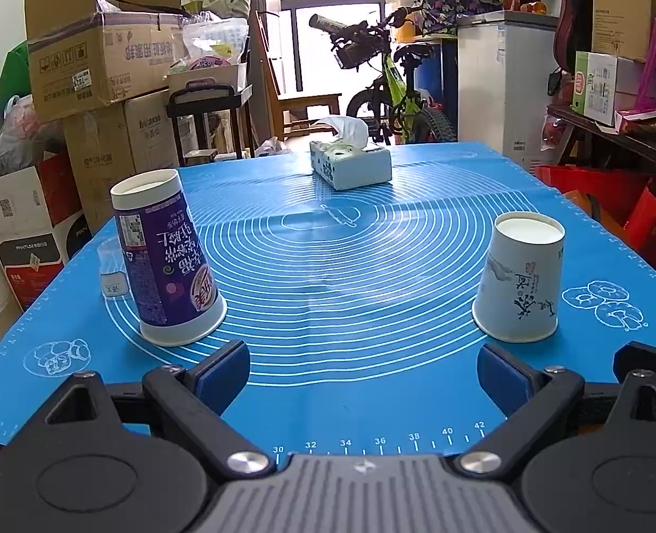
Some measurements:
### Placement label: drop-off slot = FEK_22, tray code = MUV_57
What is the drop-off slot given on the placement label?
FEK_22

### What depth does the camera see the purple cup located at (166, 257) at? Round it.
26 cm

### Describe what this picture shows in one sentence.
A black gripper faces a blue mat holding a purple container and a white paper cup upside down with a tissue box further back, while cardboard boxes and a green bicycle fill the cluttered room behind.

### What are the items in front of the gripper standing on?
A blue mat with white markings

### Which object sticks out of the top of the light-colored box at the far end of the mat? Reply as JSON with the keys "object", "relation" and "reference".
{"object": "white tissue", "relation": "sticking out of", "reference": "tissue box"}

